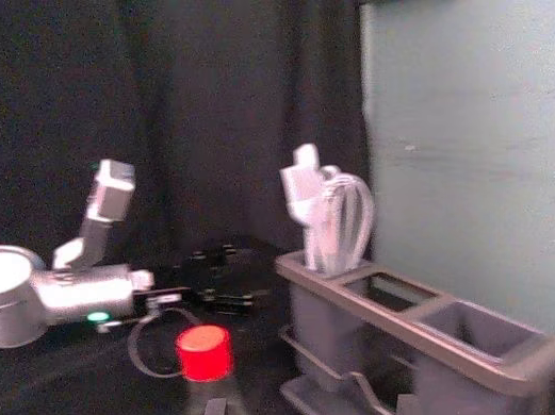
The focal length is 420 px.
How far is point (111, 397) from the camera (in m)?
0.47
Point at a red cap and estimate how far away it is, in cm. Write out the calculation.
Pixel: (202, 346)
Opposite edges: (201, 325), (207, 380)
Apparent size = sqrt((207 - 201)^2 + (380 - 325)^2) = 55 px
True size: about 3.5 cm
Depth = focal length * true size / apparent size = 420 * 3.5 / 55 = 26.7 cm
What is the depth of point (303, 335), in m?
0.41
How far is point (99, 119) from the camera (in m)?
0.76
